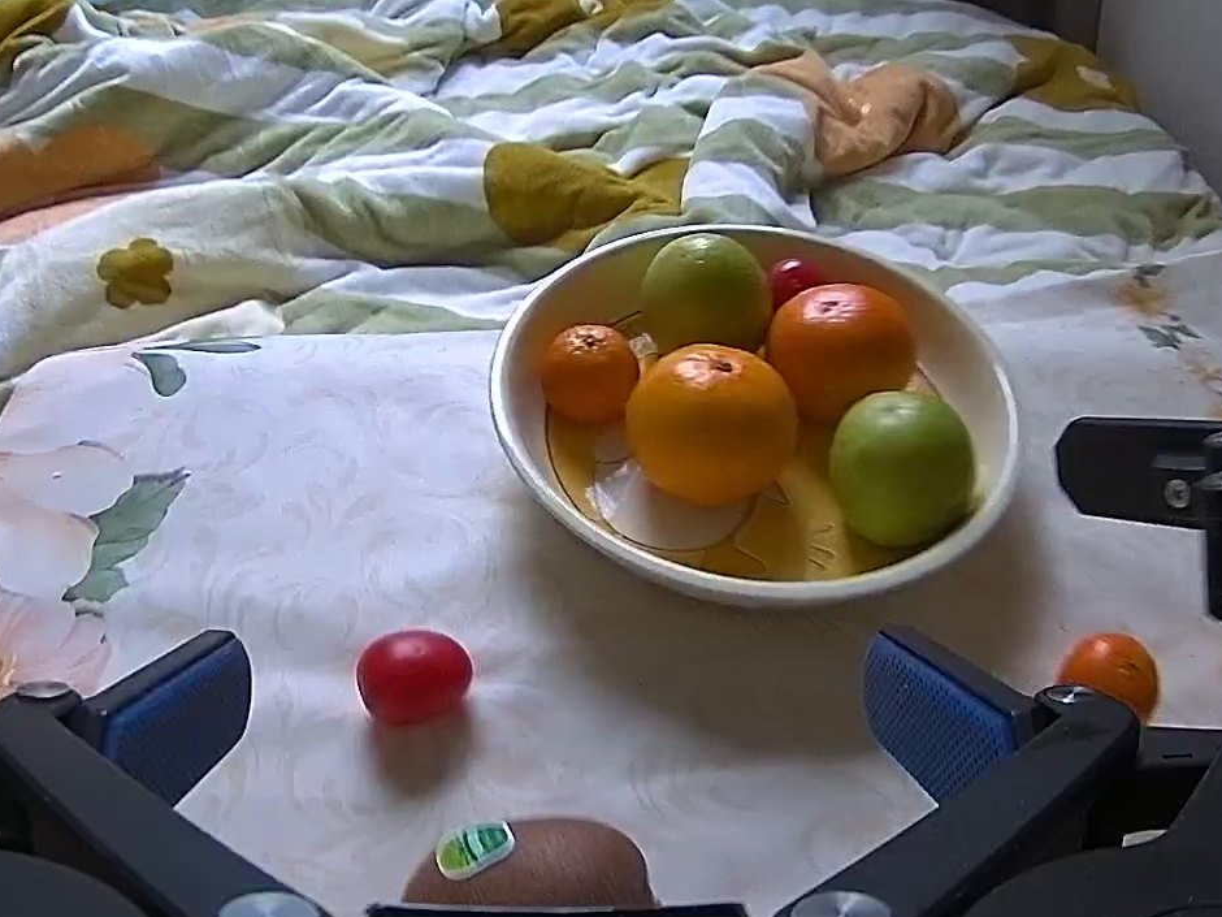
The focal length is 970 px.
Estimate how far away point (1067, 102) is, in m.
0.96
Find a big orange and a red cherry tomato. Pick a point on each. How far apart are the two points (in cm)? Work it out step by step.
Big orange: pixel (709, 416), depth ≈ 30.9 cm
Red cherry tomato: pixel (412, 675), depth ≈ 27.2 cm
Difference across the image ≈ 11.7 cm
Depth difference = 30.9 - 27.2 = 3.7 cm
Total distance = √(difference across the image² + depth difference²) = √(11.7² + 3.7²) = 12.3 cm
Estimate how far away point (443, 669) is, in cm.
27.6
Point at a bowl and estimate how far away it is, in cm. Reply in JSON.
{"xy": [601, 288], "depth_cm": 39.7}
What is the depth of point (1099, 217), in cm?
78.6
